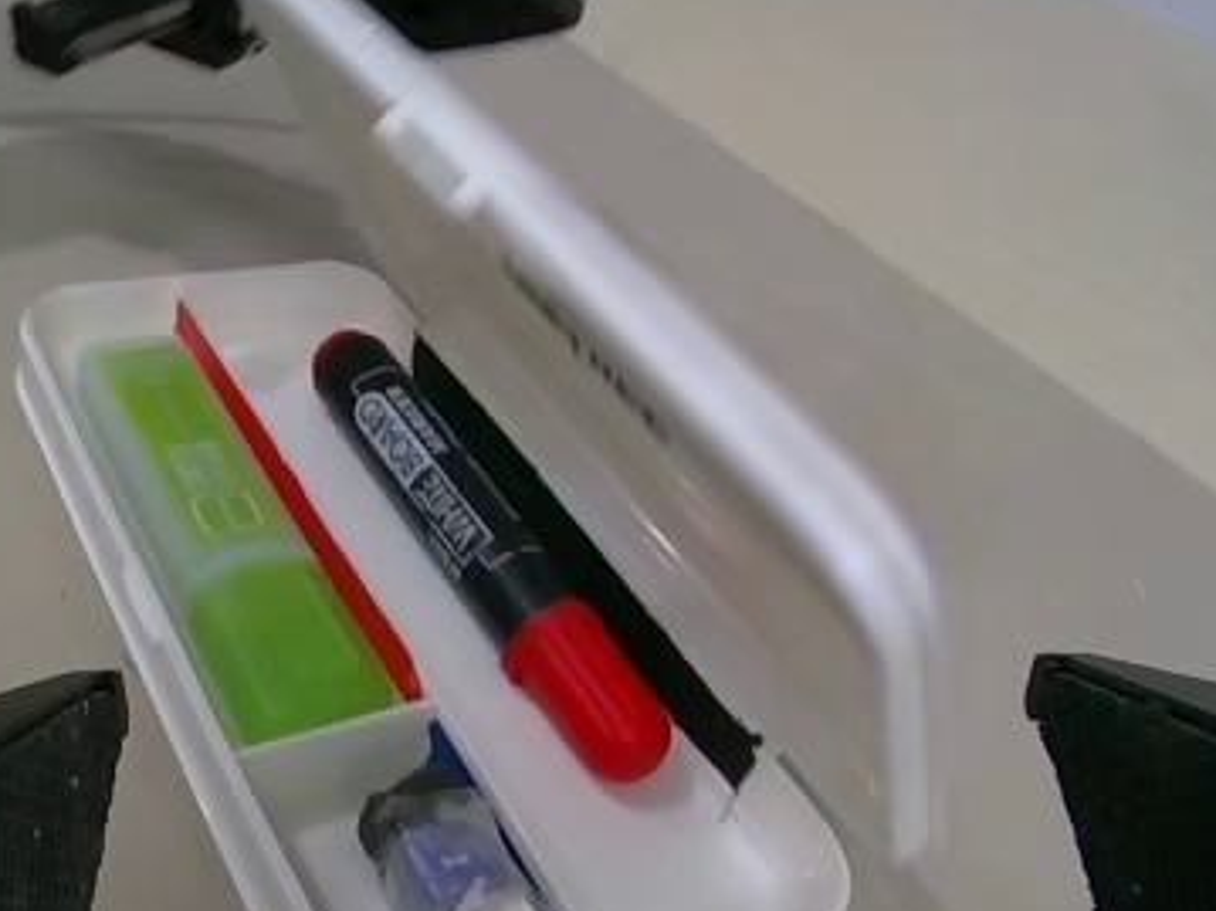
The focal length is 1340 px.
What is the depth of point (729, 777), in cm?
25.6
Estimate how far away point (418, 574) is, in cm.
29.1
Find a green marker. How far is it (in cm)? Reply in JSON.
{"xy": [286, 665], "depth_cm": 24.2}
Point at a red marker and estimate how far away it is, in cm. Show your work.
Position in the image: (567, 658)
Endpoints: (455, 584), (524, 530)
Size in pixels = √((524 - 455)² + (584 - 530)²) = 88 px
Physical size ≈ 1.8 cm
Depth = focal length × physical size / size in pixels = 1340 × 1.8 / 88 = 27.4 cm
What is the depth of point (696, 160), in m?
0.479
